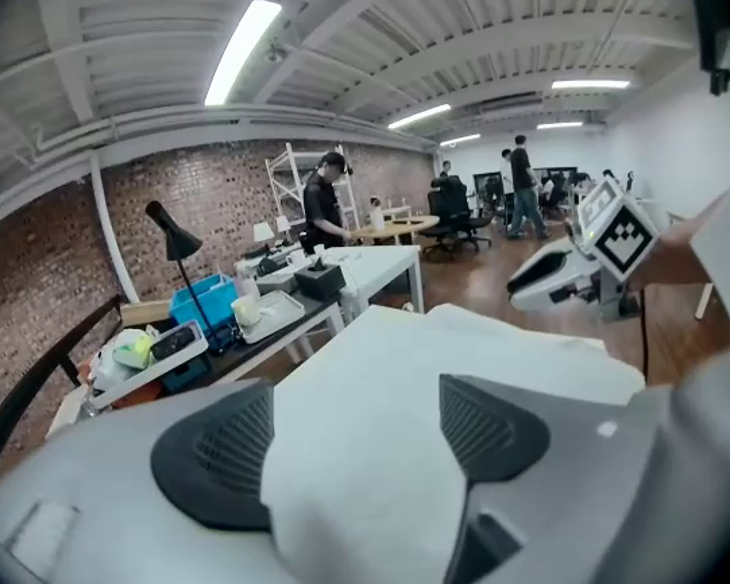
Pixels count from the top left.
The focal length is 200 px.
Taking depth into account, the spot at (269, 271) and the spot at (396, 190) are 14.2 ft apart.
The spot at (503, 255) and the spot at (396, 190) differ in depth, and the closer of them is the spot at (503, 255).
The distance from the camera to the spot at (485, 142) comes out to 15.1 ft.
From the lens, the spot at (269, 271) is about 5.6 ft away.
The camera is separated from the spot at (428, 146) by 17.8 ft.
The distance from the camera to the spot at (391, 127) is 11.0 ft.
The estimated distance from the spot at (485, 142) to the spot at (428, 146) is 5.7 ft.
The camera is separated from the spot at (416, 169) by 18.4 ft.
